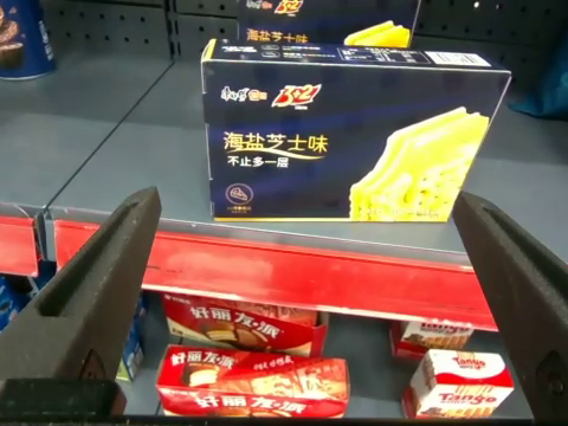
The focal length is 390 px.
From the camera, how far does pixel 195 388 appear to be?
0.426 metres

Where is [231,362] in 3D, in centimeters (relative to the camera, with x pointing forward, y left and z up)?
(44.8, 6.2, -17.4)

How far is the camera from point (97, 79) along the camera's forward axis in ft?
1.329

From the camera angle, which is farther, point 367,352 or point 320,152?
point 367,352

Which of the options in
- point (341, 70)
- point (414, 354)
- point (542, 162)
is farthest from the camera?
point (414, 354)

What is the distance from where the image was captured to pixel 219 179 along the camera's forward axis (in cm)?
22.0

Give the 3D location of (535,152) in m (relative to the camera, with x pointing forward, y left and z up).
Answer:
(0.316, -0.206, 0.050)

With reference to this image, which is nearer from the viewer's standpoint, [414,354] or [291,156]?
[291,156]

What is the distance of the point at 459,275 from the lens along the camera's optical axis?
8.85 inches

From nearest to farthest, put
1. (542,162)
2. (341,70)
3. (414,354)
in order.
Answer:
(341,70) < (542,162) < (414,354)

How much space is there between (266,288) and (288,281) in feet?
0.046

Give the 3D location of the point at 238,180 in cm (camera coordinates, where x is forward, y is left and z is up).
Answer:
(22.1, 2.6, 1.9)

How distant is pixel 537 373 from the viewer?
0.083 metres

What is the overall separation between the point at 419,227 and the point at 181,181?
0.163m

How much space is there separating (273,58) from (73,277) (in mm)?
139

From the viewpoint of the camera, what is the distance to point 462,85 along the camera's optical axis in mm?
189

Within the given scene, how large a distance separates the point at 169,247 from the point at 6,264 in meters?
0.121

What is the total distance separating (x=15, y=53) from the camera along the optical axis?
39.1 centimetres

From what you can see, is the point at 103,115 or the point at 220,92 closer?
the point at 220,92

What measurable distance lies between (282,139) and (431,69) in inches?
3.15

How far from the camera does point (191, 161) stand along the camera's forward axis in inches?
11.47

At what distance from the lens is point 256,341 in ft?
1.720

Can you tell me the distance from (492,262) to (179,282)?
0.603 ft
